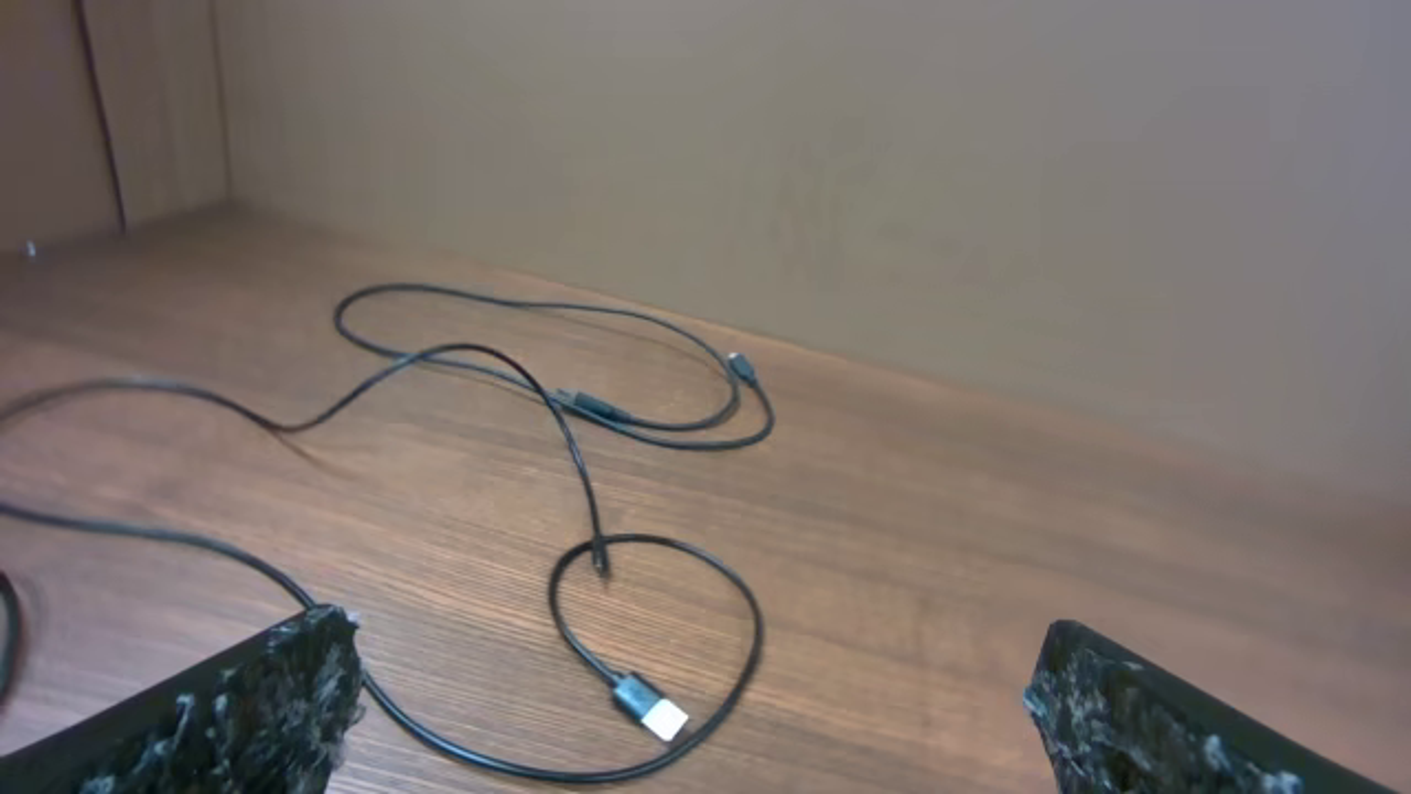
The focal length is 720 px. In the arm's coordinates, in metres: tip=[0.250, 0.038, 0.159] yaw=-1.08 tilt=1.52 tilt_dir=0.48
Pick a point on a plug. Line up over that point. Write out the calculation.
Plug: at (640, 698)
Going straight down, the gripper lands: below the picture
Gap right in the picture ≈ 0.007 m
Gap up in the picture ≈ 0.123 m
Picture right, in the arm's axes = (cos(yaw), sin(yaw)) = (cos(-1.08), sin(-1.08)) = (0.471, -0.882)
Picture up, in the arm's axes = (-sin(yaw), cos(yaw)) = (0.882, 0.471)
Move = gap right * picture right + gap up * picture up = 0.007 * (0.471, -0.882) + 0.123 * (0.882, 0.471) = (0.112, 0.052) m
Goal = tip + move = (0.250, 0.038) + (0.112, 0.052) = (0.362, 0.090) m
Length of the move = sqrt(0.112^2 + 0.052^2) = 0.123 m
Lined up already (within 0.02 m)? 0.123 >= 0.02, so no
